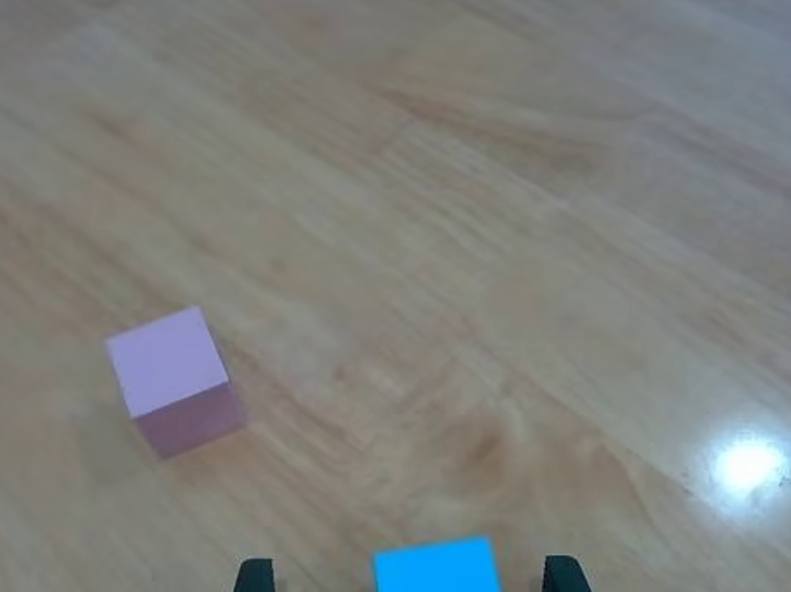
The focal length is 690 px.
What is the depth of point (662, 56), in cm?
30.8
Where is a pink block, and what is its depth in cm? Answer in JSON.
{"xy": [178, 394], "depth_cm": 19.5}
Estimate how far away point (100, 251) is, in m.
0.259
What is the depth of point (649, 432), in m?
0.220
